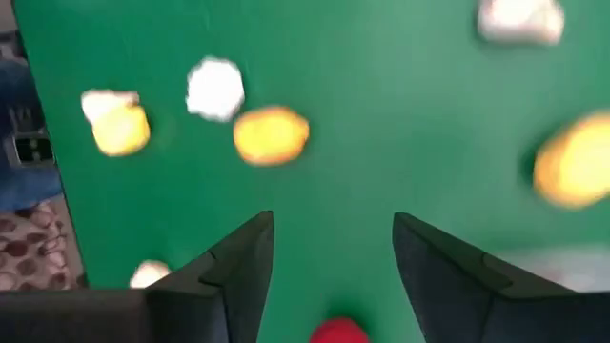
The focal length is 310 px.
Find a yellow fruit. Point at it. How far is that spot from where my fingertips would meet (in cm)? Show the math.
Where the fingertips would meet: at (335, 225), depth ≈ 10.9 cm
Yellow fruit: at (270, 130), depth ≈ 28.9 cm
Ahead = object depth − fingertip depth = 28.9 − 10.9 = 18.0 cm
Right of the fingertips ≈ -4.3 cm
Down from the fingertips ≈ -5.9 cm
Total distance = √(ahead² + right² + down²) = √(18.0² + (-4.3)² + (-5.9)²) = 19.4 cm
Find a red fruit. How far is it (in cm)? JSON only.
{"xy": [341, 329], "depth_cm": 31.8}
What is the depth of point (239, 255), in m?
0.072
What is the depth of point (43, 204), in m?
1.721
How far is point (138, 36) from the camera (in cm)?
37.8
